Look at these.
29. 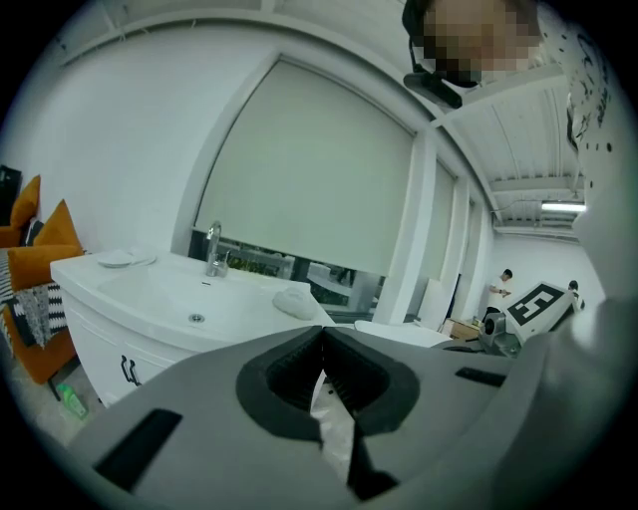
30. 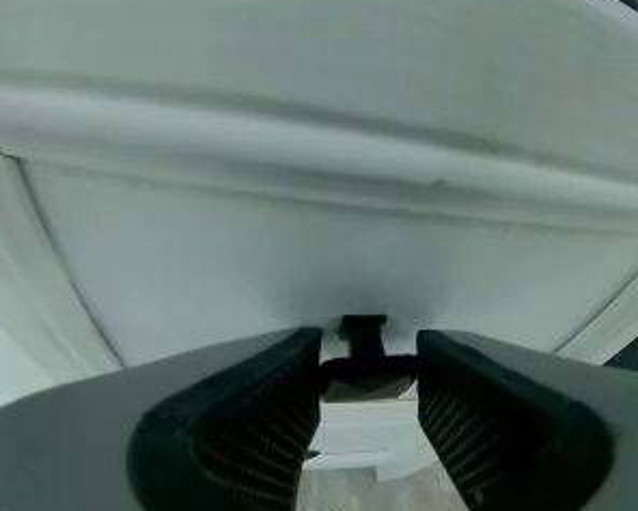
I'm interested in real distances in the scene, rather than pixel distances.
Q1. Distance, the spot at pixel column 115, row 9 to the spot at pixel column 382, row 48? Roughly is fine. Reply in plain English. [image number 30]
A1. 5 centimeters or so.

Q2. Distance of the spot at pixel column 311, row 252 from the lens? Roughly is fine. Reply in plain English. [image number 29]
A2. About 102 centimeters from the camera.

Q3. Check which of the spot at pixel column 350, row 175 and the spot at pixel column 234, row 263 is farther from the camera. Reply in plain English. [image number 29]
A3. That would be the spot at pixel column 234, row 263.

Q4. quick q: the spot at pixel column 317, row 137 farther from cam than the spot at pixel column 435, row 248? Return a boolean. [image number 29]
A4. false

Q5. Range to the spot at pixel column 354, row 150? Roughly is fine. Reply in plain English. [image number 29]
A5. Looks like 103 centimeters.

